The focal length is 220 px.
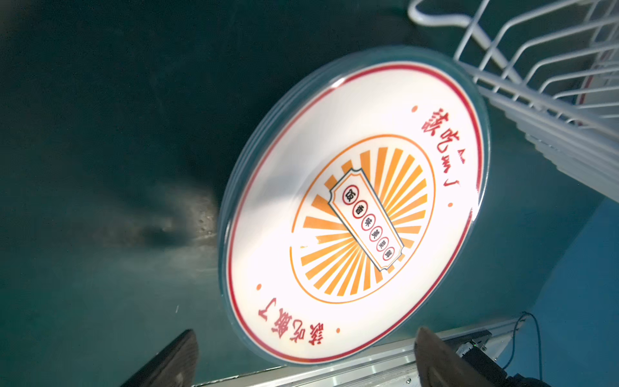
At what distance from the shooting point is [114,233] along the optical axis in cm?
11.1

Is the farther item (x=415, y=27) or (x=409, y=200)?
(x=409, y=200)

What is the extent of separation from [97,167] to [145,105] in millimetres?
34

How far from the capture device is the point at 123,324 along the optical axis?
0.434 ft

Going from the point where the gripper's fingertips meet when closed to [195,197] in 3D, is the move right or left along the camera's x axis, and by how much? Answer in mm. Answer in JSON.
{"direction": "left", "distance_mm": 60}

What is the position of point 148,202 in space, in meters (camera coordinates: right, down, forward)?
(-0.081, -0.005, 0.111)

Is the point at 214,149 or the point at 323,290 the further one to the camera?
the point at 323,290

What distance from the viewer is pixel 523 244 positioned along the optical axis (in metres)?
0.351

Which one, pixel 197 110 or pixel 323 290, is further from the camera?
pixel 323 290

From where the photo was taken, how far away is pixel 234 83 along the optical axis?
0.105 m

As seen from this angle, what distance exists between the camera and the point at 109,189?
4.03 inches

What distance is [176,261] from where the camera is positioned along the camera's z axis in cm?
12.9

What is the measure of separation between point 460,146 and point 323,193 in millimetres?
108

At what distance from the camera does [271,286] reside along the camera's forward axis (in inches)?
5.27

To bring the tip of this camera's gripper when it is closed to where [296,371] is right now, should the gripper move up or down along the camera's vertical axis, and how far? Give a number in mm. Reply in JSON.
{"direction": "down", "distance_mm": 104}

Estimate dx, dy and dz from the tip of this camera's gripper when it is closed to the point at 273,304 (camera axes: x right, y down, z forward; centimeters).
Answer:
(-1.9, 0.3, 4.4)

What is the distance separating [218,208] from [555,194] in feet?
1.525

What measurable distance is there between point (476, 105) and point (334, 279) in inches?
5.77

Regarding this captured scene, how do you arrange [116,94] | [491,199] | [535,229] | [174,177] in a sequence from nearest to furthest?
1. [116,94]
2. [174,177]
3. [491,199]
4. [535,229]

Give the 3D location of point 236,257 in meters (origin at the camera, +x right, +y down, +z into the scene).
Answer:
(-0.034, 0.020, 0.108)

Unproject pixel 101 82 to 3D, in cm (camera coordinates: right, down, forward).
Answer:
(-8.2, -5.0, 8.7)

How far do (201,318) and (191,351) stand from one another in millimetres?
82

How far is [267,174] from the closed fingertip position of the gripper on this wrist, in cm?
7.0

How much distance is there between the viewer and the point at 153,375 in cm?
6.6

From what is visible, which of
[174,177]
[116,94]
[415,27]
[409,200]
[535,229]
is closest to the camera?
[116,94]

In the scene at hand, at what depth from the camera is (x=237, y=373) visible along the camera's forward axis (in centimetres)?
19.5
